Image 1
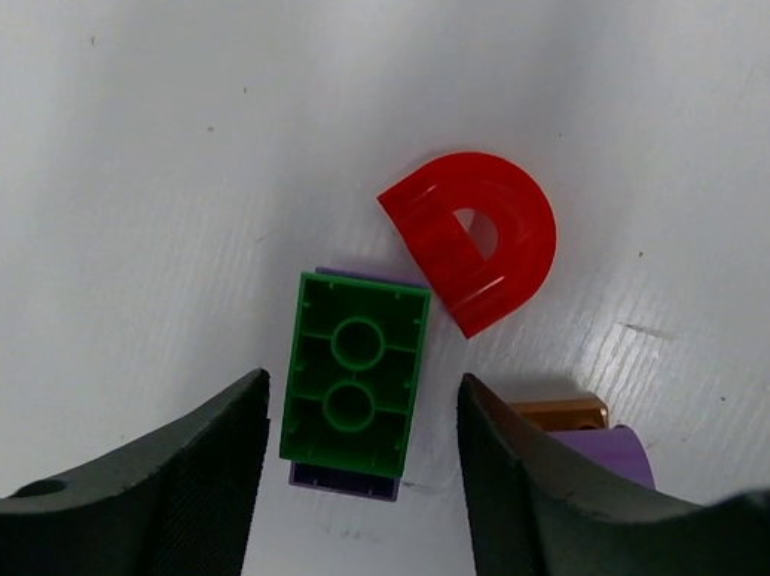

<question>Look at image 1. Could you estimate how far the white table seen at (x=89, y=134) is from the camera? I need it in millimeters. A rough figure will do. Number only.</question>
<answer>178</answer>
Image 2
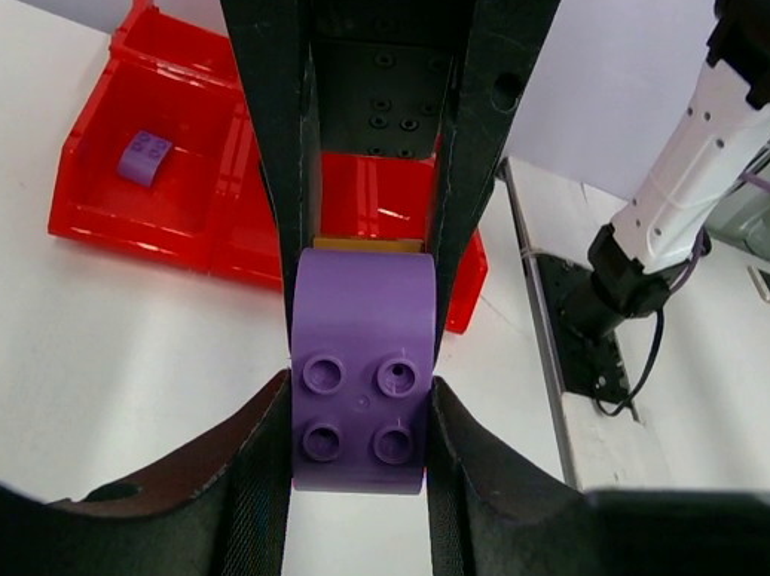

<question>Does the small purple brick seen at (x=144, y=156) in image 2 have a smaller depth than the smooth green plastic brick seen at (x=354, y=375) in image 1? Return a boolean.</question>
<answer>False</answer>
